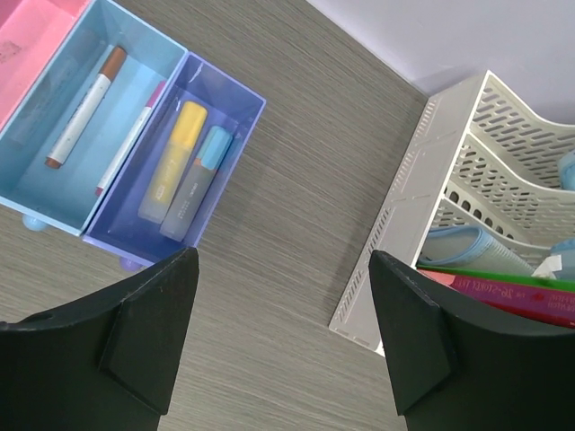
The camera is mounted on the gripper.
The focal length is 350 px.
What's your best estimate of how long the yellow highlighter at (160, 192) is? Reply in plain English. Somewhere around 0.115 metres.
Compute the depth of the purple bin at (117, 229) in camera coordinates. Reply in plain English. The camera is 0.313 metres from the purple bin at (117, 229).
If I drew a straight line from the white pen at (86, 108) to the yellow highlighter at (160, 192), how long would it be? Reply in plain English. Approximately 0.096 metres.
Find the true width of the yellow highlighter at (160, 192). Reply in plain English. Maybe 0.023 metres.
